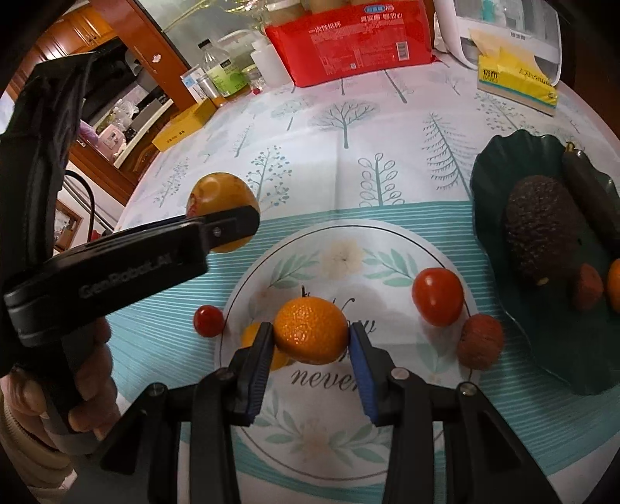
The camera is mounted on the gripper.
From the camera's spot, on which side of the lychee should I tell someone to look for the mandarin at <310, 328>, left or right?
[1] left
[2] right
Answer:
1
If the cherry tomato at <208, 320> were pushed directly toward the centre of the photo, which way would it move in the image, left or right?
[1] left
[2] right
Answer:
2
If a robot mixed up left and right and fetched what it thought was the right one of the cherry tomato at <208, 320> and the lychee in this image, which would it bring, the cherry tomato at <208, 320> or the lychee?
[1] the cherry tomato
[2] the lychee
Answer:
1
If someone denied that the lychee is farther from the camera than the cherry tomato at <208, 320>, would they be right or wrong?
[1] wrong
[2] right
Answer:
2
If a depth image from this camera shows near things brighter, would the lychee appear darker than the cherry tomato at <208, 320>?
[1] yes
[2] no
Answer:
2
